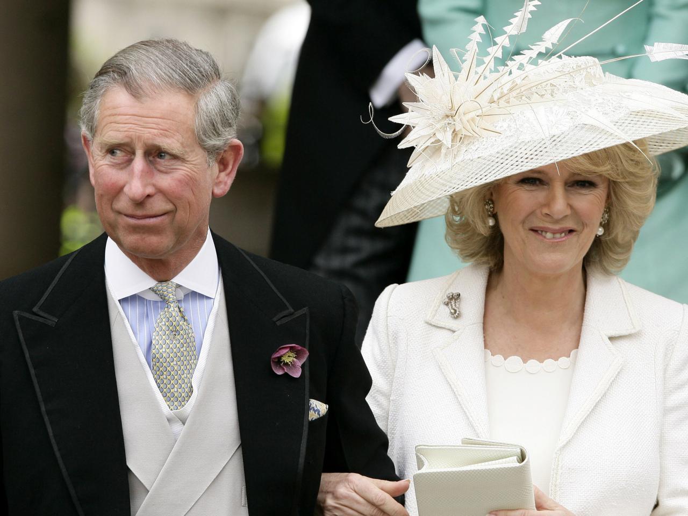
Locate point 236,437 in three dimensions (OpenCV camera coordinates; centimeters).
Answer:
(-22, 36, 459)

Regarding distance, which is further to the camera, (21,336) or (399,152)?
(399,152)

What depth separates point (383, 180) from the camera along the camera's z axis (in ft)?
25.4

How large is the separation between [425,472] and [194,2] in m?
25.1

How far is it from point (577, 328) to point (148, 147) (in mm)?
1831

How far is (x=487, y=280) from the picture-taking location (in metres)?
6.08

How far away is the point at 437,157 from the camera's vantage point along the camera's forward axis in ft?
18.6

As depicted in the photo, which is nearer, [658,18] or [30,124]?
[658,18]

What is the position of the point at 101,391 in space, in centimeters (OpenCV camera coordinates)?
(-46, 26, 438)

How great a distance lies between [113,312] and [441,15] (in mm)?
2852

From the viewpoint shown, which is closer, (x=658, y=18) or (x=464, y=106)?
(x=464, y=106)

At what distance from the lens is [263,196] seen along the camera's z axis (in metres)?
20.5

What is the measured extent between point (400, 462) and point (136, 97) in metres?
1.63

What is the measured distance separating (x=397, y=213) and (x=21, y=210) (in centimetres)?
667

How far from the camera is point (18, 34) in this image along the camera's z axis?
1193 cm

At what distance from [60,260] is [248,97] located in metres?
14.9

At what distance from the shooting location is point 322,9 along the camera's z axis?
7629mm

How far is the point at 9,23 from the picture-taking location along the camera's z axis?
1185 cm

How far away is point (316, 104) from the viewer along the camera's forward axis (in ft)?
25.8

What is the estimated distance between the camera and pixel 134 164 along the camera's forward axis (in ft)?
14.4

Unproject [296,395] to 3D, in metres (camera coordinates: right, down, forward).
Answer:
(-0.10, 0.28, 4.71)

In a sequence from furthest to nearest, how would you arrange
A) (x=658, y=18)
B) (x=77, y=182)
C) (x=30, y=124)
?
(x=77, y=182), (x=30, y=124), (x=658, y=18)

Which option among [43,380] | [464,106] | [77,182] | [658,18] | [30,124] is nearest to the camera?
[43,380]
